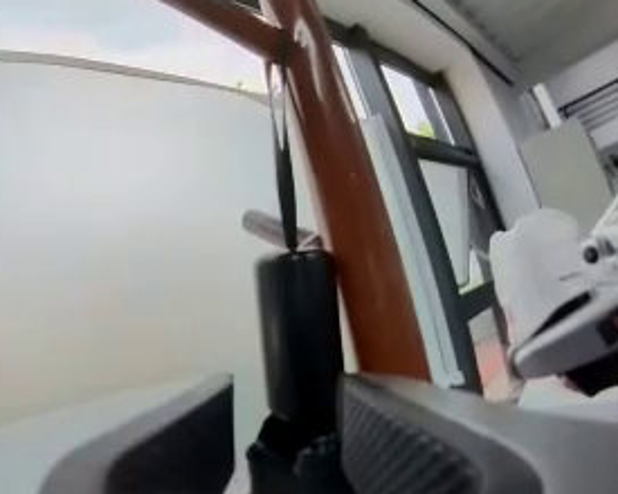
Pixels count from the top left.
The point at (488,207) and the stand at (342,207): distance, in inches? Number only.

87.3

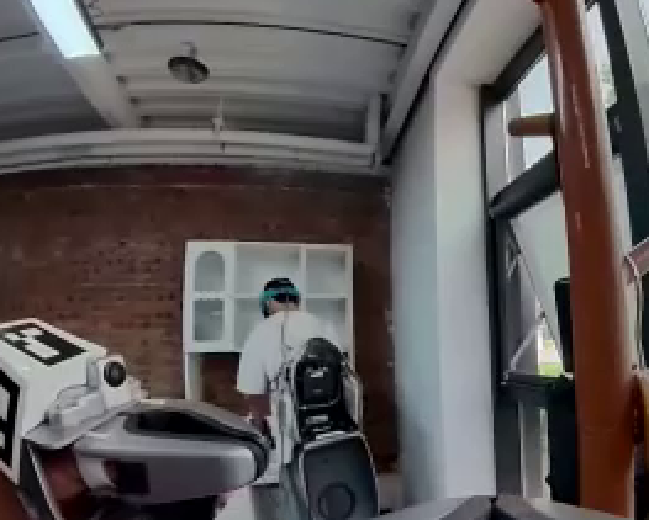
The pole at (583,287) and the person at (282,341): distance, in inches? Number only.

63.5

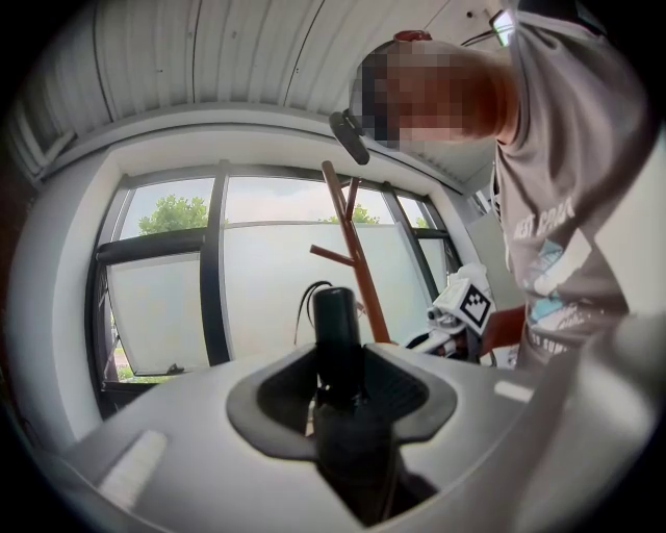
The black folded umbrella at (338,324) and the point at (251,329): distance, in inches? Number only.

34.4

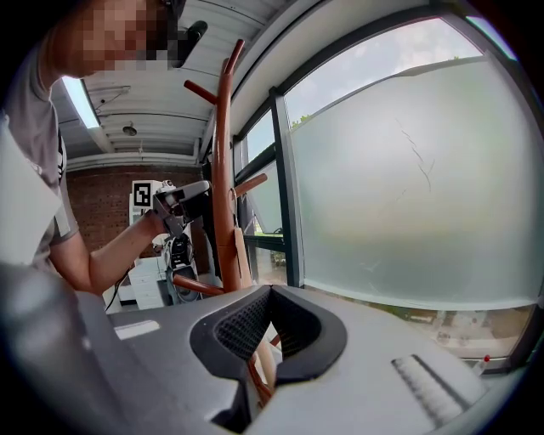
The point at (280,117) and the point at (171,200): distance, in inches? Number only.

43.7

